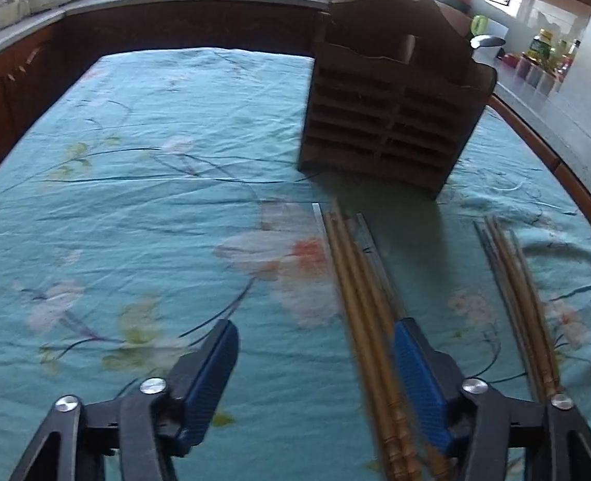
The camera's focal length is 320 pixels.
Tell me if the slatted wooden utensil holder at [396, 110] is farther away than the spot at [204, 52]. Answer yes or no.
No.

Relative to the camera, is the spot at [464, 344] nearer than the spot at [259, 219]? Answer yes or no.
Yes.

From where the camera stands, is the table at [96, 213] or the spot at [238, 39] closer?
The table at [96, 213].

